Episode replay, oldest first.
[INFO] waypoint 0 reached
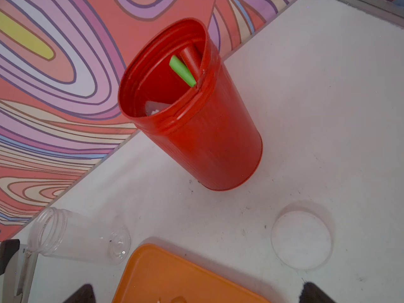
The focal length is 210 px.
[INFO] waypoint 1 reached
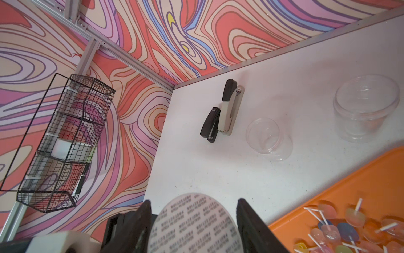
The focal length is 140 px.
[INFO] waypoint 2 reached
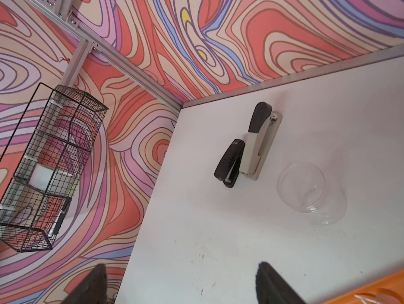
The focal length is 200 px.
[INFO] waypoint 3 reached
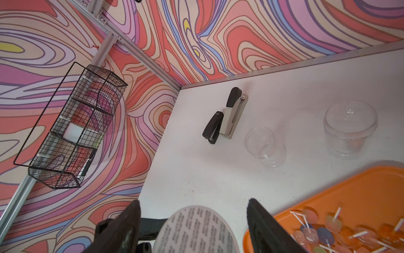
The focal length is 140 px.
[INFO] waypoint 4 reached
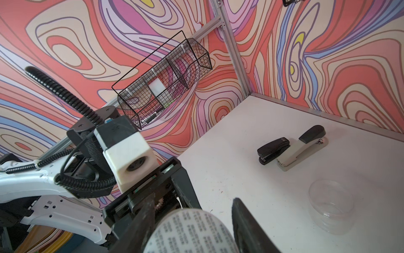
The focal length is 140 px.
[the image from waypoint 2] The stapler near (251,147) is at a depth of 17 inches.
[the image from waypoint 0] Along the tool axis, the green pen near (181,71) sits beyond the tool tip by 8 inches.
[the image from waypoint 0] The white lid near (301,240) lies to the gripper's right.
